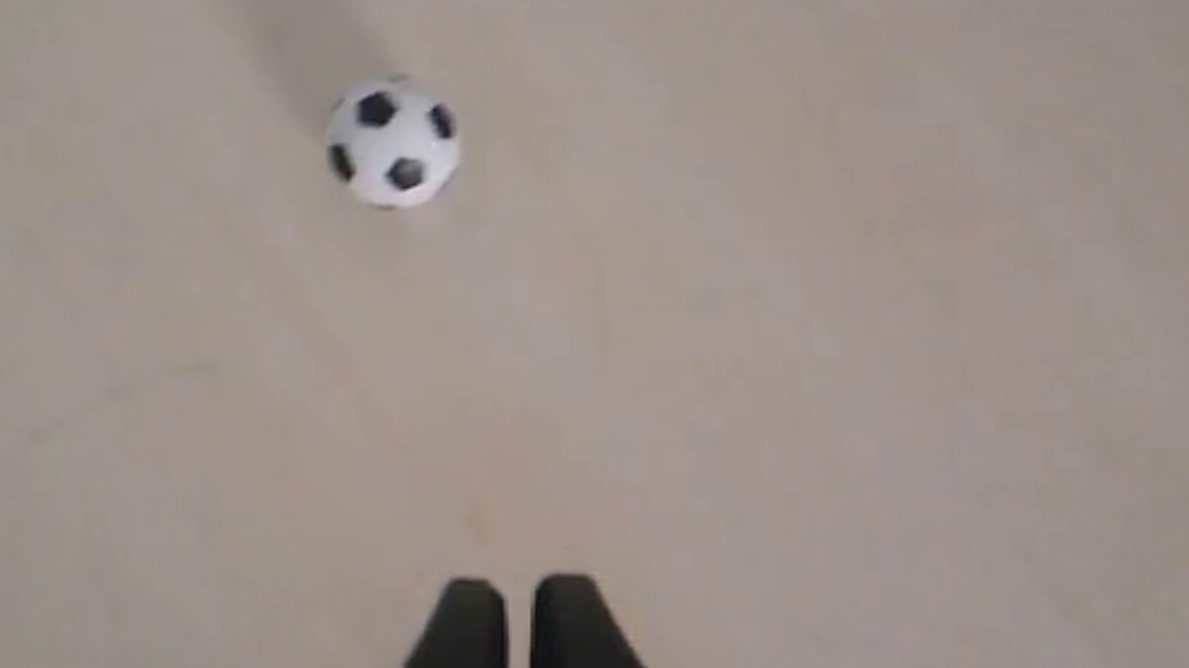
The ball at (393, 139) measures 0.035 metres across.
